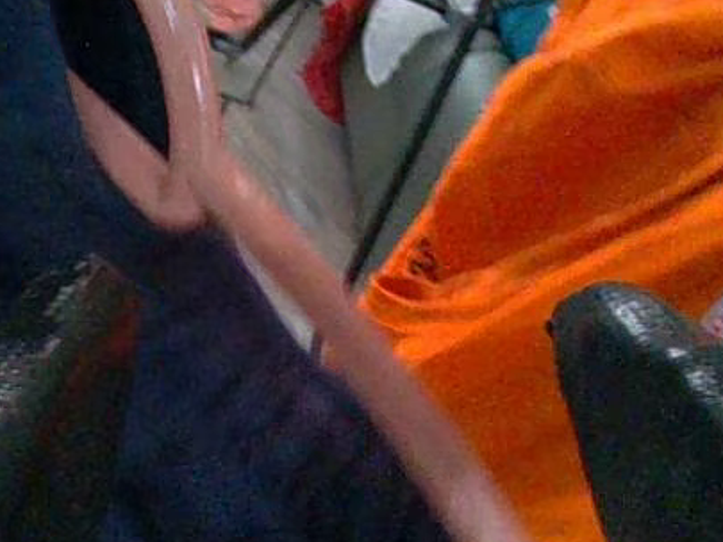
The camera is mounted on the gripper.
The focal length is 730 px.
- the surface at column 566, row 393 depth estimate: 10.6 cm
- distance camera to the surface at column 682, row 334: 8.3 cm
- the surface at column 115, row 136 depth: 11.9 cm
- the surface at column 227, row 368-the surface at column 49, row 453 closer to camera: the surface at column 49, row 453
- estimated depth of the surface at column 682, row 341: 8.1 cm
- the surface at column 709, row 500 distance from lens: 7.1 cm
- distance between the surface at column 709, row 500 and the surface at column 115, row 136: 9.8 cm
